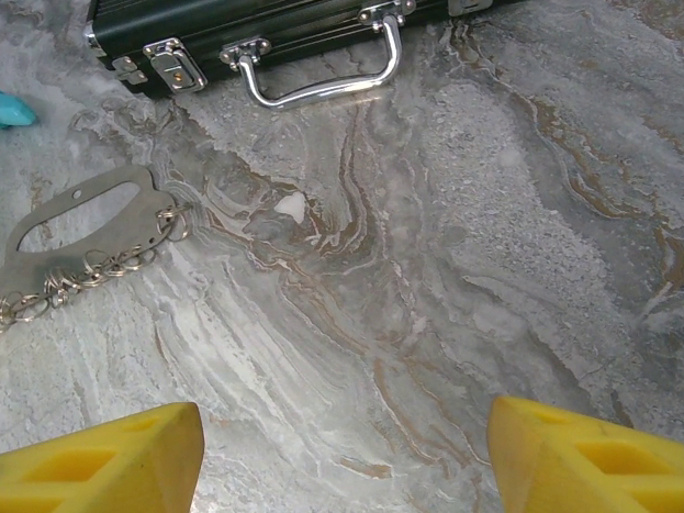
Which is the more faraway one, point (199, 145) or point (414, 330)?
Point (199, 145)
I want to know how far point (75, 176) is from the camera. [cm]
32.1 cm
Check if point (166, 402) is closer to camera than point (9, 203). (Y/N)
Y
Camera distance of the bench at pixel (482, 214)? [cm]
22.7 cm
What depth would a depth sensor at the camera report for point (184, 321)? [cm]
25.0 cm
Camera distance of point (243, 400)? [cm]
22.3 cm
